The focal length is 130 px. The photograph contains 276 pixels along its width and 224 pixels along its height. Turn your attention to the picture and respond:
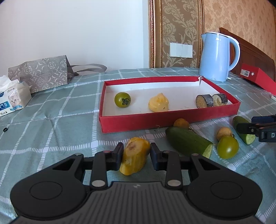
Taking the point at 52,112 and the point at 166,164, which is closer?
the point at 166,164

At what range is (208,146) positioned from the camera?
0.141m

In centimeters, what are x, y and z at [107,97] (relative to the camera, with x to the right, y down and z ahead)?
(-7.4, -4.4, 32.0)

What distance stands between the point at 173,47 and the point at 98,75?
0.478 meters

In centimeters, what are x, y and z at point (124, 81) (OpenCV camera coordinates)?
(-3.4, -9.4, 35.3)

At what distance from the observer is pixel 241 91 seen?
0.400 meters

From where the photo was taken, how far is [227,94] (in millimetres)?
279

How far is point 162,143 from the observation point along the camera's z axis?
192mm

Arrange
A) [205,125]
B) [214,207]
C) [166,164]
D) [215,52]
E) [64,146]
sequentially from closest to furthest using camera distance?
[214,207]
[166,164]
[64,146]
[205,125]
[215,52]

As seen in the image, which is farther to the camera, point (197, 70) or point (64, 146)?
point (197, 70)

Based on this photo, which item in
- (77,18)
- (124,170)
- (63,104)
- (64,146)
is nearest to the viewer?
(124,170)

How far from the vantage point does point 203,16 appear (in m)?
0.600

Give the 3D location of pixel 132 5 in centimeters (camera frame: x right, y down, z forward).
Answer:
(-2.8, -65.7, 56.6)

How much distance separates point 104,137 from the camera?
0.201 metres

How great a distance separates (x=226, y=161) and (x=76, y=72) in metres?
0.699

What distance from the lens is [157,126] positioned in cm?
21.6

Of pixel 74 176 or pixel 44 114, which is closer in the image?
pixel 74 176

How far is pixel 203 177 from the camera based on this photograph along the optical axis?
0.060 metres

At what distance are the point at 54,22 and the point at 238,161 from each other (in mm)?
955

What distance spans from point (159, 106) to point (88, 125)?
5.50 inches

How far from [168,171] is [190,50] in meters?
0.848

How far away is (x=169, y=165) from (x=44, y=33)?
0.886 m

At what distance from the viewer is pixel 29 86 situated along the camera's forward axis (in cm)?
35.1
